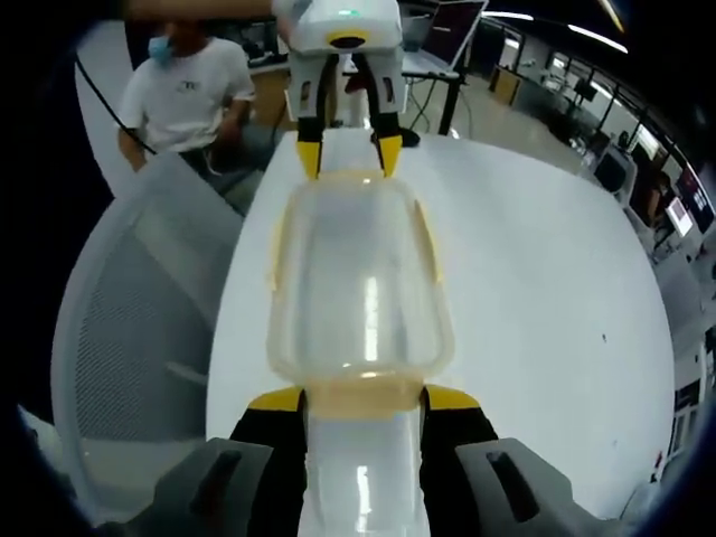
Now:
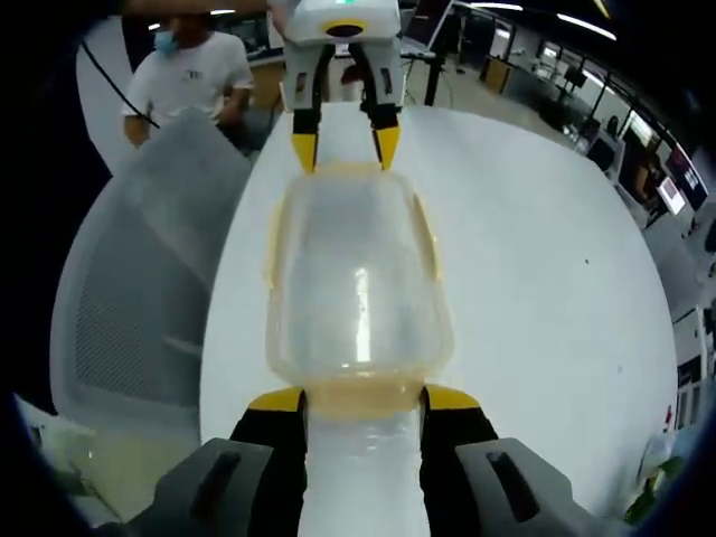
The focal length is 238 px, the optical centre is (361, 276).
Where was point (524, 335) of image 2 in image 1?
[529, 433]
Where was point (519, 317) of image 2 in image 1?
[528, 416]
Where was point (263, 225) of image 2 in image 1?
[256, 313]
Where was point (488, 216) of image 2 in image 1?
[513, 298]
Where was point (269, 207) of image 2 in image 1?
[262, 287]
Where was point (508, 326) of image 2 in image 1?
[515, 428]
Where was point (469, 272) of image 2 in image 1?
[486, 376]
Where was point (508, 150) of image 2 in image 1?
[534, 195]
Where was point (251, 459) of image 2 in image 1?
on the gripper
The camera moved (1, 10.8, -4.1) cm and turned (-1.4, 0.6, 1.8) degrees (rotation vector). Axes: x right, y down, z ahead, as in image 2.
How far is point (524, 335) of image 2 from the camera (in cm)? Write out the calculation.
Same point in image 1: (529, 433)
Lens distortion: too large to triangulate
Depth by eye ≈ 23.2 cm
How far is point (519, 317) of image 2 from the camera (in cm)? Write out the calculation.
Same point in image 1: (528, 416)
Lens distortion: too large to triangulate
Depth by eye ≈ 24.2 cm
